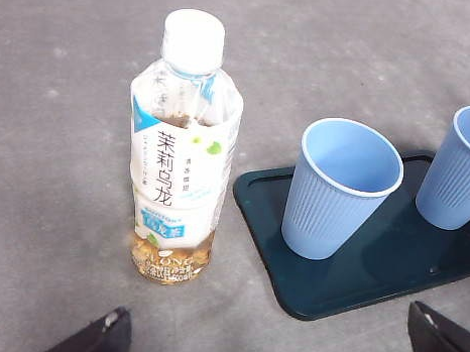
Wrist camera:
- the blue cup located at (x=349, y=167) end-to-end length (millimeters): 119
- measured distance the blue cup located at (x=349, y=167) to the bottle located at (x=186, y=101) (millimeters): 195
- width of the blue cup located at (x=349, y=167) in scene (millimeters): 73
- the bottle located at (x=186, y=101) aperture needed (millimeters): 59
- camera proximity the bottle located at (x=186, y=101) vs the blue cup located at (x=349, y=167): bottle
